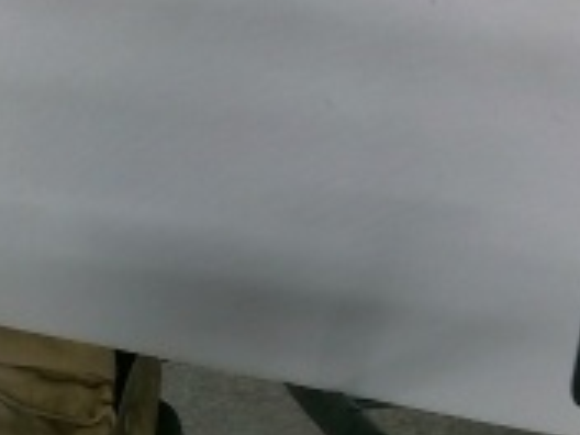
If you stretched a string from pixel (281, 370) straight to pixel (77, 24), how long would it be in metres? About 0.093 m.
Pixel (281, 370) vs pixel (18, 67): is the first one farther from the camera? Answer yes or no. Yes.
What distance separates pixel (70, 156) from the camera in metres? About 0.148 m.
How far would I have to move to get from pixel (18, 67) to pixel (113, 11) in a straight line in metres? About 0.023 m.
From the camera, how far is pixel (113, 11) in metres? About 0.138 m.
